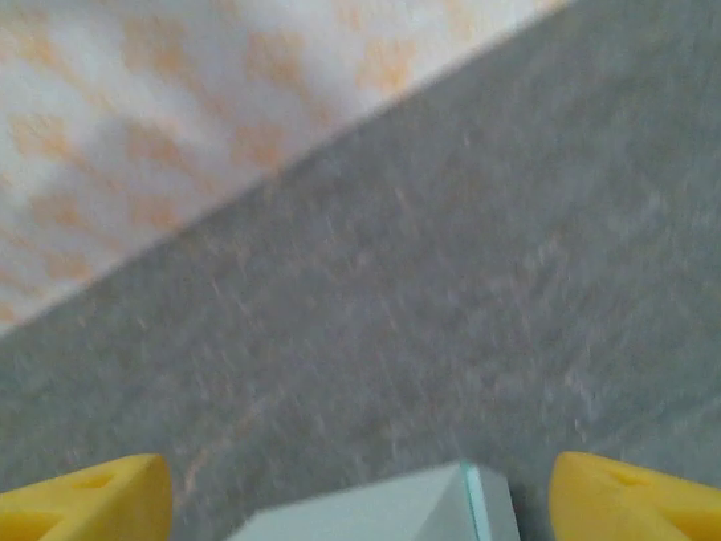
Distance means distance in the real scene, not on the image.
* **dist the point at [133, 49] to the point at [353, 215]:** 21.7 centimetres.
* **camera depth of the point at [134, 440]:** 45.7 centimetres.
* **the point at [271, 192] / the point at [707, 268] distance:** 37.1 centimetres.
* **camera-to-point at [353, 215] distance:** 44.0 centimetres.
